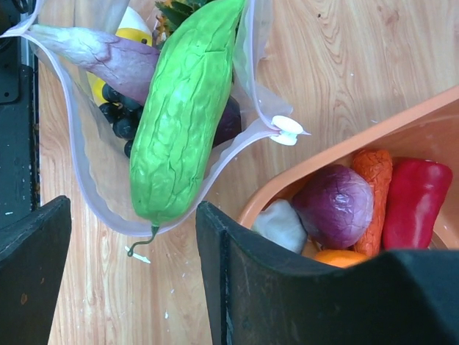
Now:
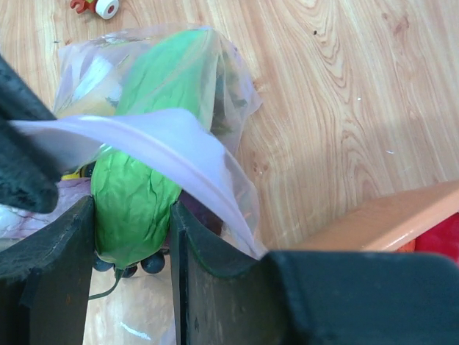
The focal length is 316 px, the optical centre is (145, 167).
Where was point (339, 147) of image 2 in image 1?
[331, 113]
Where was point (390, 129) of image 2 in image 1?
[376, 102]
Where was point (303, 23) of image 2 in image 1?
[310, 7]
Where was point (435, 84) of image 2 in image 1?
[416, 69]
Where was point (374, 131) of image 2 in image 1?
[363, 102]
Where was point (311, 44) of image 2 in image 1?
[314, 25]
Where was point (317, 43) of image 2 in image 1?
[320, 25]
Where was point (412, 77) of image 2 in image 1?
[398, 61]
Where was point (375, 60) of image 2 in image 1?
[368, 44]
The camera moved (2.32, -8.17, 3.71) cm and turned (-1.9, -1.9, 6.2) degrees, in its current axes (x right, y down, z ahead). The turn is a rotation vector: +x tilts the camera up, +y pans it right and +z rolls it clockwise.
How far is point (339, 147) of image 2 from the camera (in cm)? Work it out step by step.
Same point in image 1: (331, 113)
Lens distortion: small
Corrected for the turn = (331, 113) rotated by (1.9, 1.9, -6.2) degrees = (339, 80)
Parallax in y = 80 − 147 = -67 px
Pixels from centre = 80 − 167 = -87 px
Depth = (focal length × move down − pixels from centre × move ahead) ÷ parallax = (316 × (-8.17) − (-87) × 3.71) ÷ (-67) = (-2581.72 − (-322.77)) ÷ (-67) = -2258.95 ÷ (-67) = 33.7 cm
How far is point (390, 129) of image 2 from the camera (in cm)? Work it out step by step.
Same point in image 1: (376, 102)
Lens distortion: small
Corrected for the turn = (376, 102) rotated by (1.9, 1.9, -6.2) degrees = (385, 63)
Parallax in y = 63 − 129 = -66 px
Pixels from centre = 63 − 167 = -104 px
Depth = (focal length × move down − pixels from centre × move ahead) ÷ parallax = (316 × (-8.17) − (-104) × 3.71) ÷ (-66) = (-2581.72 − (-385.84)) ÷ (-66) = -2195.88 ÷ (-66) = 33.3 cm
